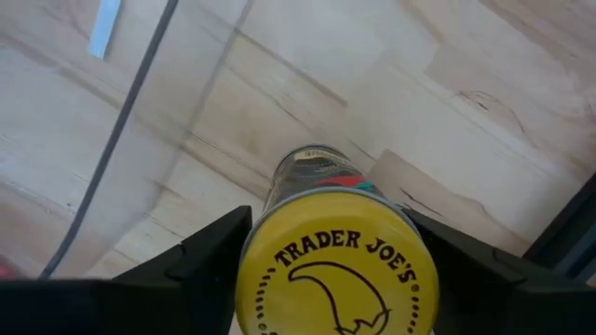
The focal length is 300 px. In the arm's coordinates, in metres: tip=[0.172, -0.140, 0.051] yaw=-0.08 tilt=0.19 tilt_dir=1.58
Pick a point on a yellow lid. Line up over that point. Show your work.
Yellow lid: pixel (337, 270)
Where the gripper would land: (327, 220)
Offset right in the image ≈ -0.001 m
Offset up in the image ≈ 0.003 m
Image right, in the arm's axes = (cos(yaw), sin(yaw)) = (cos(-0.08), sin(-0.08)) = (0.997, -0.080)
Image up, in the arm's axes = (-sin(yaw), cos(yaw)) = (0.080, 0.997)
Move = offset right * image right + offset up * image up = -0.001 * (0.997, -0.080) + 0.003 * (0.080, 0.997) = (-0.001, 0.003) m
Goal = tip + move = (0.172, -0.140) + (-0.001, 0.003) = (0.171, -0.137) m
Length of the move = sqrt((-0.001)^2 + 0.003^2) = 0.003 m
Lined up to begin with (within 0.02 m)? 0.003 < 0.02, so yes
